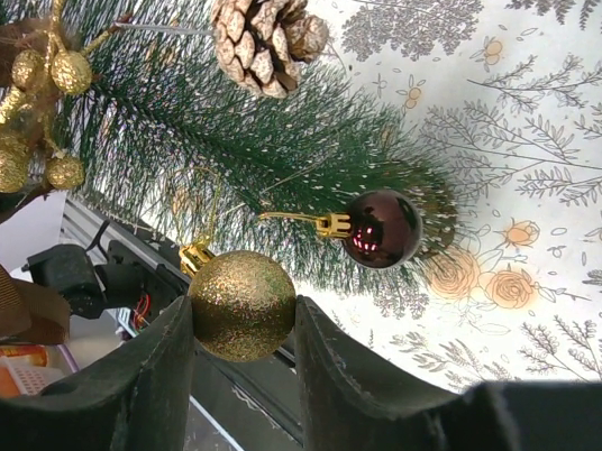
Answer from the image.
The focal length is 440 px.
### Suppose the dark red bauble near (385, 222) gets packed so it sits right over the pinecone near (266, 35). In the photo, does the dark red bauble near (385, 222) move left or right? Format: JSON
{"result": "left"}

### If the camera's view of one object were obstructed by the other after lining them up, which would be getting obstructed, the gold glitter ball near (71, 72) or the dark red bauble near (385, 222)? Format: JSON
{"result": "the dark red bauble"}

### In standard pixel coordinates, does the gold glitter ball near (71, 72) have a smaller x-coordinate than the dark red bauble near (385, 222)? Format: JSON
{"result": "yes"}

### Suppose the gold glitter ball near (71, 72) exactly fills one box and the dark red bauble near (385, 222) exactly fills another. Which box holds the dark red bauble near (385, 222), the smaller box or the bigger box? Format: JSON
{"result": "the bigger box"}

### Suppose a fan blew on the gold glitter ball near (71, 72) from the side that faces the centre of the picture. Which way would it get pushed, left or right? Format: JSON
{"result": "left"}

